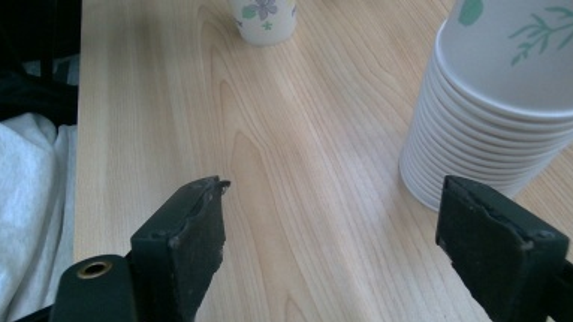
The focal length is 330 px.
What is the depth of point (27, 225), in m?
0.207
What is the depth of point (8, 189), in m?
0.221
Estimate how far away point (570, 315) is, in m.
0.063
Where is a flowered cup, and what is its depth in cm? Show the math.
Position in the image: (264, 17)
Edge pixels: (235, 23), (295, 23)
Size in the image = 295 - 235 = 60 px
Actual size ≈ 5.2 cm
Depth = focal length · actual size / size in the image = 330 · 5.2 / 60 = 28.6 cm
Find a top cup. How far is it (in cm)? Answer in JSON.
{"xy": [528, 54], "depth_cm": 10.3}
